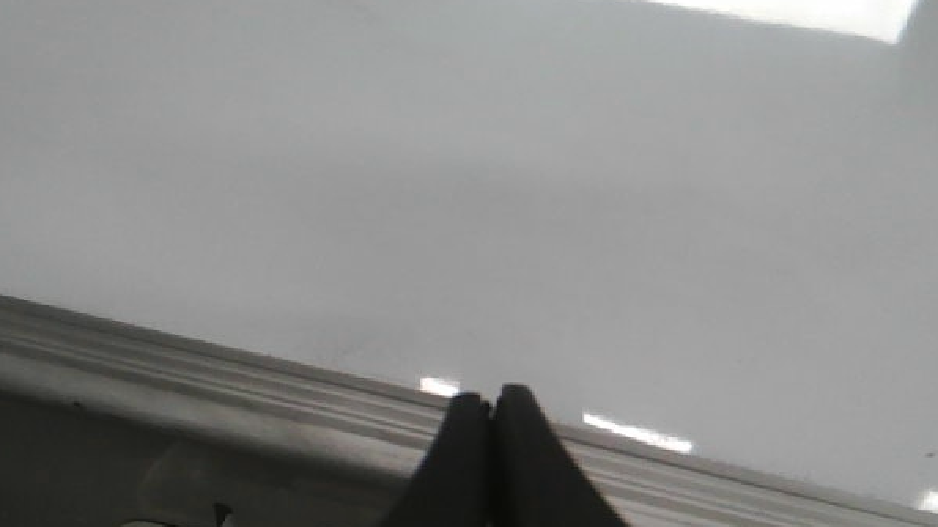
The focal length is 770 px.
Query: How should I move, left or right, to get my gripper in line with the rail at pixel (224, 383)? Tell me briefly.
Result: Hmm, left.
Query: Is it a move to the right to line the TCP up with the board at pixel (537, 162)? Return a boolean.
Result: True
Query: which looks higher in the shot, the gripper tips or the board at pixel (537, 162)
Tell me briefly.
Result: The board at pixel (537, 162) is higher in the shot.
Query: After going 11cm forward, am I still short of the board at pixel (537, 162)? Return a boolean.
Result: False
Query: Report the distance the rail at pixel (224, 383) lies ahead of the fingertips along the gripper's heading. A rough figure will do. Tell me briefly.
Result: About 6cm.
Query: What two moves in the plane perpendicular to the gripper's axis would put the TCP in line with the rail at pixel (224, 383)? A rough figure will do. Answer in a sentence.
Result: It's 6cm to the left and 2cm down.
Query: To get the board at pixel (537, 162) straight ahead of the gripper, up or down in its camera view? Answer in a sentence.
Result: That's a move up.
